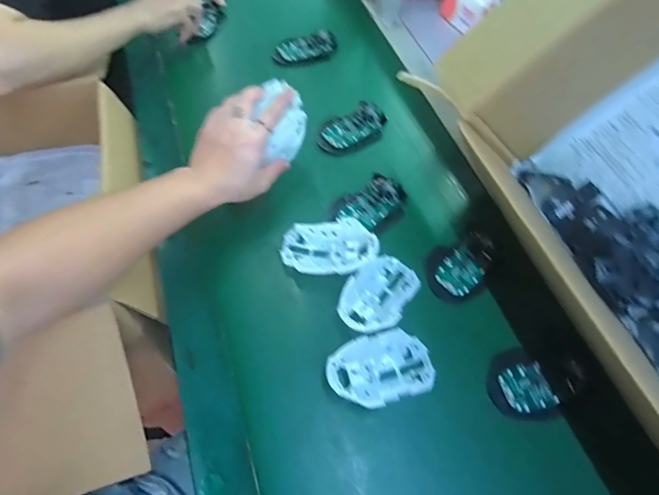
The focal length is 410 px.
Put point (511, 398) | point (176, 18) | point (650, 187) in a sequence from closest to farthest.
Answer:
point (511, 398), point (650, 187), point (176, 18)

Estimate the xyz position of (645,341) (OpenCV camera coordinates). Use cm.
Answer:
(35.5, 10.6, 46.5)

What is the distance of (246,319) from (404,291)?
18.7 centimetres

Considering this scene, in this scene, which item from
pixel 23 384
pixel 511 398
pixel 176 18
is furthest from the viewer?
pixel 176 18

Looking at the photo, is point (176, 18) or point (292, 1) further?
point (292, 1)

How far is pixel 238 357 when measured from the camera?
0.47 m

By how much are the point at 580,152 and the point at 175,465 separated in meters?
0.64

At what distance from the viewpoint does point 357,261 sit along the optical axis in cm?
48.4

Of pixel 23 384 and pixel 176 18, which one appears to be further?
pixel 176 18

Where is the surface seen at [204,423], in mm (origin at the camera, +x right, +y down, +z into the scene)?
(-131, 185, 435)

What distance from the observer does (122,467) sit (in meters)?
0.42

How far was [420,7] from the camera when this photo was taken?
2.730 feet

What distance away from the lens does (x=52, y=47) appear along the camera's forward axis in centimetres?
51.2

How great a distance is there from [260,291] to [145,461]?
20.9cm

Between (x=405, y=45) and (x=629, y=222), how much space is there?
49.0 cm

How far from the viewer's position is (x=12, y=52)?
0.48 m

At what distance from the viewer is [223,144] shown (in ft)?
1.57

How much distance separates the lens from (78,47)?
541mm

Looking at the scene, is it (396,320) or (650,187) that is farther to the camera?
(650,187)

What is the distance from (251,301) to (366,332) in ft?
0.47

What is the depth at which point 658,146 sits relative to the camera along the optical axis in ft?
1.60

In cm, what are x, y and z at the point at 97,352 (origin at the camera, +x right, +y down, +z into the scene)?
(-23.1, 10.5, 41.2)

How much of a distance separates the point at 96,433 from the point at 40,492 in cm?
6.4
